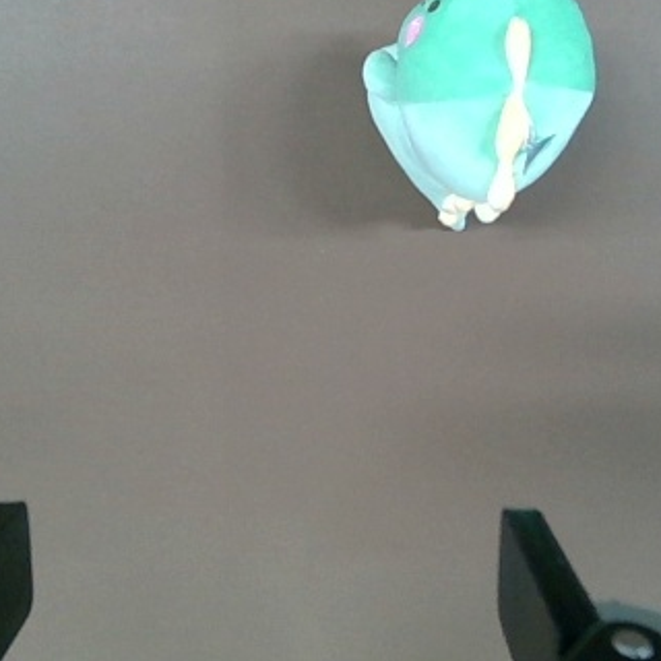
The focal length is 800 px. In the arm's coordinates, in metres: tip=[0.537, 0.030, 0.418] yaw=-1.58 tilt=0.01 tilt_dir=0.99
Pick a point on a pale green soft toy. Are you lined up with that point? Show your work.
Pale green soft toy: pixel (482, 89)
Going straight down, the gripper lands at: (312, 256)
Offset right in the image ≈ 0.088 m
Offset up in the image ≈ 0.106 m
Image right, in the arm's axes = (cos(yaw), sin(yaw)) = (cos(-1.58), sin(-1.58)) = (-0.009, -1.000)
Image up, in the arm's axes = (-sin(yaw), cos(yaw)) = (1.000, -0.009)
Move = offset right × image right + offset up × image up = 0.088 × (-0.009, -1.000) + 0.106 × (1.000, -0.009) = (0.105, -0.089) m
Goal = tip + move = (0.537, 0.030) + (0.105, -0.089) = (0.642, -0.059) m
Distance to move = √(0.105² + (-0.089)²) = 0.138 m
Lined up (within 0.02 m)? 0.138 ≥ 0.02, so no
